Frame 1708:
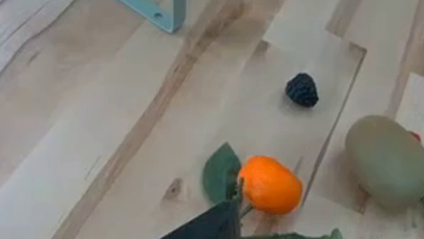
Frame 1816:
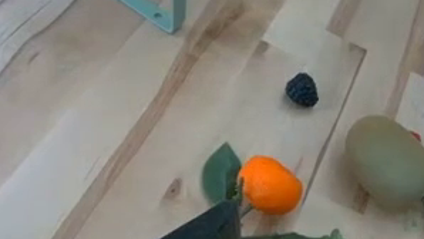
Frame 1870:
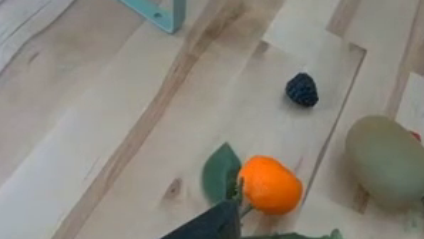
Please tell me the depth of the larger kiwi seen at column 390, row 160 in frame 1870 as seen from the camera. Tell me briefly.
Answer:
0.299 m from the camera.
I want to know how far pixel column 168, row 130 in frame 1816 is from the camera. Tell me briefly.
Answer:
Approximately 0.342 m.
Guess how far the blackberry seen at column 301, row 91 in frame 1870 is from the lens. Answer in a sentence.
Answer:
The blackberry seen at column 301, row 91 in frame 1870 sits about 0.352 m away.
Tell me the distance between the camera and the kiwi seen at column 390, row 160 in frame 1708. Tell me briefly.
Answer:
0.299 m or so.
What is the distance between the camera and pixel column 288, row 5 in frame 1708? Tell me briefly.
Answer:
It's 0.422 m away.
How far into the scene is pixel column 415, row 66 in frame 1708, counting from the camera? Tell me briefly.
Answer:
Approximately 0.398 m.
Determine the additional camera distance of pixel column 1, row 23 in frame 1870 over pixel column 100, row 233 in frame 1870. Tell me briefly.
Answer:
Looks like 0.079 m.
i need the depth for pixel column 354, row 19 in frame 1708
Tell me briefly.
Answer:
Depth: 0.421 m.
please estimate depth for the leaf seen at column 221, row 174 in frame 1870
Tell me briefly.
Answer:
It's about 0.321 m away.
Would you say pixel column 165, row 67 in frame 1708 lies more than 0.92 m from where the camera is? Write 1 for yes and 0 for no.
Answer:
0
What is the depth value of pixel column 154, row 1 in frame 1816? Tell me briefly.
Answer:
Approximately 0.406 m.
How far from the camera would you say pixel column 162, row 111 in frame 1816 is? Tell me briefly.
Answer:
Estimated at 0.349 m.
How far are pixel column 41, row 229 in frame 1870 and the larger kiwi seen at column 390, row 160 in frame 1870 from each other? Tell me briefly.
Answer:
Best guess: 0.224 m.
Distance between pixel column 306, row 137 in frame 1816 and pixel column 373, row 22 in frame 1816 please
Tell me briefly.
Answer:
Roughly 0.153 m in a straight line.
